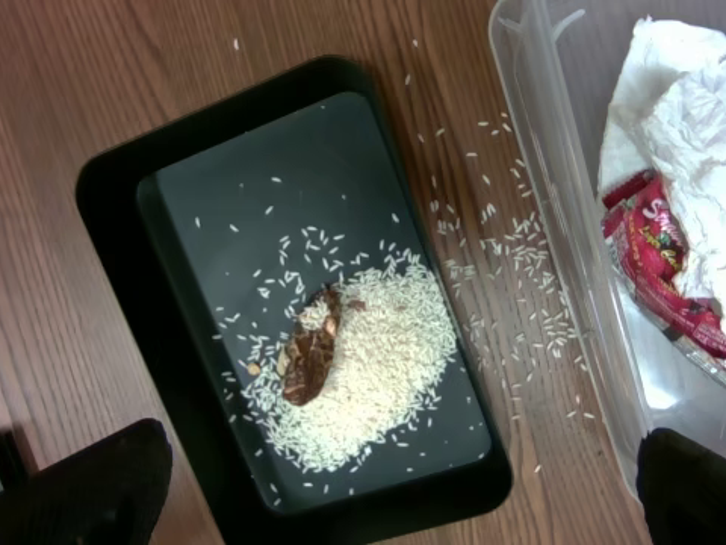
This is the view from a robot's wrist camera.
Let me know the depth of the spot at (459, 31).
Roughly 27.8 centimetres from the viewpoint.
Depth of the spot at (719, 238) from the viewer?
It's about 22.9 centimetres away.
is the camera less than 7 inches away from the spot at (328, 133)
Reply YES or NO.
NO.
